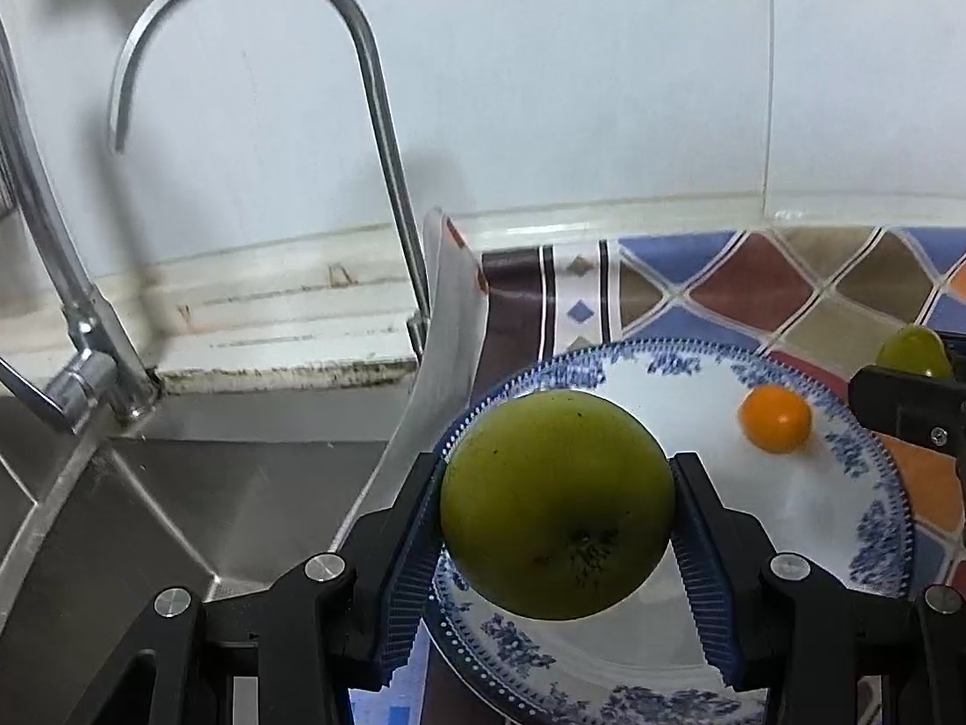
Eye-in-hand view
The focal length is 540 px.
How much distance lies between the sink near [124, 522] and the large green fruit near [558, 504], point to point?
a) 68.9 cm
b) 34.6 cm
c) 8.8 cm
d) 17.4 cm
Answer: b)
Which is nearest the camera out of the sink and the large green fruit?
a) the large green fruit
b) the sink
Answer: a)
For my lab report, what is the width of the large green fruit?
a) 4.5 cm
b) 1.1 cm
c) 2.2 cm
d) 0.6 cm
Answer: a)
